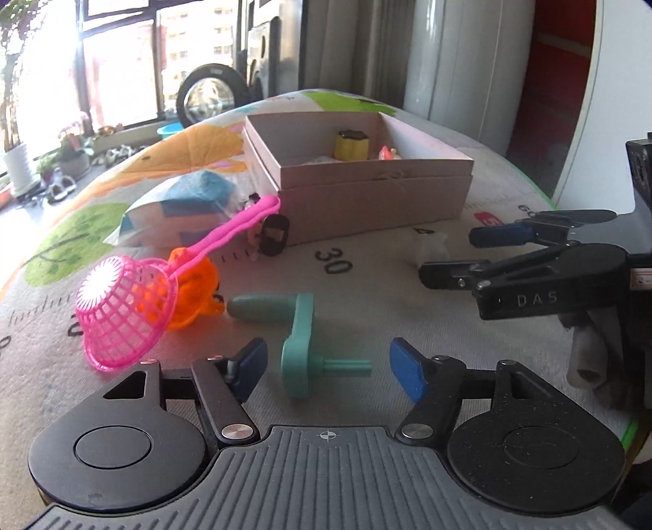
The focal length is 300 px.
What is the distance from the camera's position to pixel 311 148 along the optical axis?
38.7 cm

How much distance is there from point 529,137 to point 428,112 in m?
0.464

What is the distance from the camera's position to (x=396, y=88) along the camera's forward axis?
77.9 centimetres

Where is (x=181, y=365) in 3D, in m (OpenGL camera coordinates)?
(-0.085, -0.055, -0.156)

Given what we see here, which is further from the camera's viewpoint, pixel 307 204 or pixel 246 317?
pixel 307 204

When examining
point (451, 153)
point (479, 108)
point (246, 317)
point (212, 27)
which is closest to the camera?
point (246, 317)

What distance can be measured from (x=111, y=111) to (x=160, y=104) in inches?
18.85

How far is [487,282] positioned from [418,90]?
747mm

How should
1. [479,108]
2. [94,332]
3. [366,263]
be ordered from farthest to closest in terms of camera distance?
[479,108]
[366,263]
[94,332]

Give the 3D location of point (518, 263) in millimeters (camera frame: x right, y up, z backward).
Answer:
(99, 3, -136)

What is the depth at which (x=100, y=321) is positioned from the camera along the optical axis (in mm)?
129

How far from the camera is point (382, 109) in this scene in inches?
22.48

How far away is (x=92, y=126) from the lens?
69.99 inches

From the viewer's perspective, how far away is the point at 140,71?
5.650 feet

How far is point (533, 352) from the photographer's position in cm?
17.6

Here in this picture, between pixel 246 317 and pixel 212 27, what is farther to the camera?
pixel 212 27

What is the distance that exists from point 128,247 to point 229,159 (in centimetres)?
21.5

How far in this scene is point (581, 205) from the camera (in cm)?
49.4

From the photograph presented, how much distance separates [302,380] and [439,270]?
0.112 metres

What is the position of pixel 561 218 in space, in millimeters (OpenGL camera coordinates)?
(184, 40, -186)

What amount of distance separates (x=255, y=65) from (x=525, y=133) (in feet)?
3.953

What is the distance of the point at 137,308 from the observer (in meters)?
0.139
